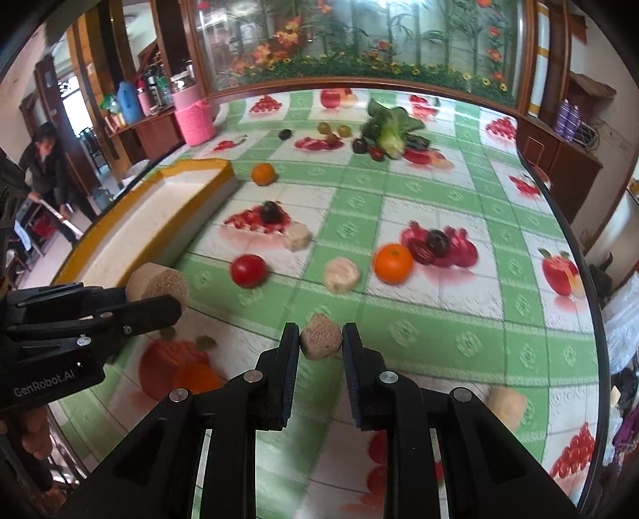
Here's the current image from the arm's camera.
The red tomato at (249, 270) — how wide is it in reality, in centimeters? 3.3 centimeters
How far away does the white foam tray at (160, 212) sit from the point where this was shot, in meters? 0.315 meters
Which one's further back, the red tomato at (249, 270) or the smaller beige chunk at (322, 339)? The red tomato
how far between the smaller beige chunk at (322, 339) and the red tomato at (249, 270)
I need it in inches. 4.4 inches
